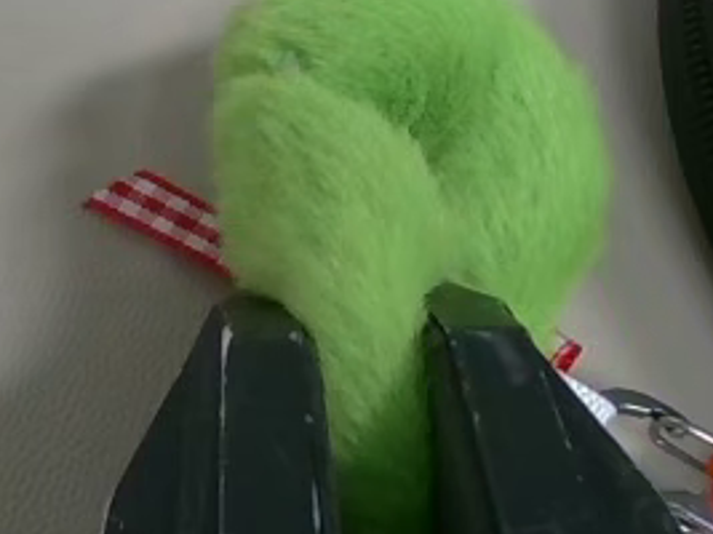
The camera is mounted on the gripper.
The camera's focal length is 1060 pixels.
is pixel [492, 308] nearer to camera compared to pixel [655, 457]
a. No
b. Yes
b
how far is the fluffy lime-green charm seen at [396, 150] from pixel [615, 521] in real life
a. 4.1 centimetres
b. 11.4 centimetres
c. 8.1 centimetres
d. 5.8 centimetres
a
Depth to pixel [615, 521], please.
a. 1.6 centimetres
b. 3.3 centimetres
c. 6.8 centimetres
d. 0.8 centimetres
c
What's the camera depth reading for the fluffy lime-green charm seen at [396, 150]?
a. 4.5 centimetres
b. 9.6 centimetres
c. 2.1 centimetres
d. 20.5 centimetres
b
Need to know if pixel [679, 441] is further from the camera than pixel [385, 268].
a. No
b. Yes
b
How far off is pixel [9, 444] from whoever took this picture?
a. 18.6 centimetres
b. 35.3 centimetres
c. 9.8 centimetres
c
